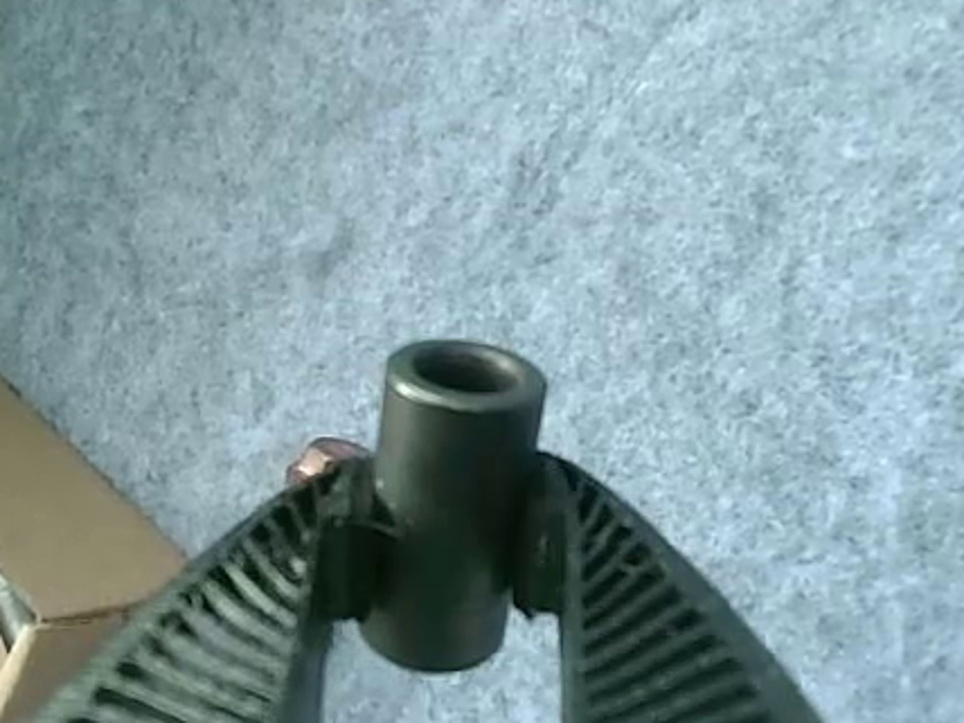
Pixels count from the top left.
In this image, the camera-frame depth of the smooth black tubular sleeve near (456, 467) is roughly 0.112m.
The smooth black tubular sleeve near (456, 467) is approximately 0.016m in width.
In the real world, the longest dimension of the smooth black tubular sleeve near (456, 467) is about 0.039m.
